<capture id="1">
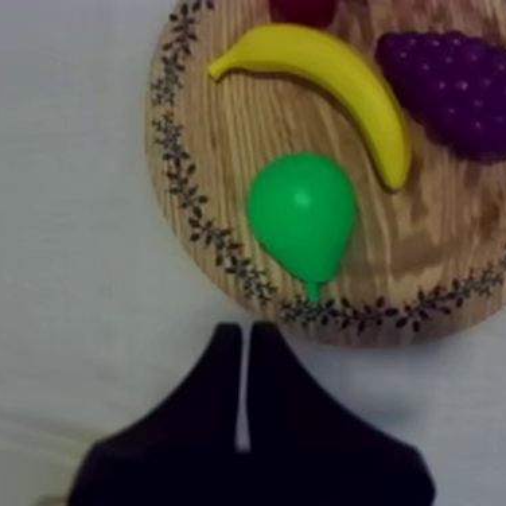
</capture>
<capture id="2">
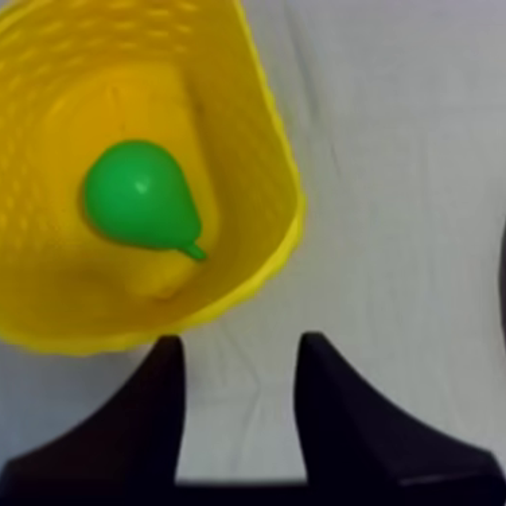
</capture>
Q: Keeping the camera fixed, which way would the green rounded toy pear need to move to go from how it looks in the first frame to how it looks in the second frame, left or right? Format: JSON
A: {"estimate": "left"}
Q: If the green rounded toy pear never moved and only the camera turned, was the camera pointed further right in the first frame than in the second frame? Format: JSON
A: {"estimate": "no"}
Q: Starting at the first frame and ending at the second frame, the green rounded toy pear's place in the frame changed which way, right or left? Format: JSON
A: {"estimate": "left"}
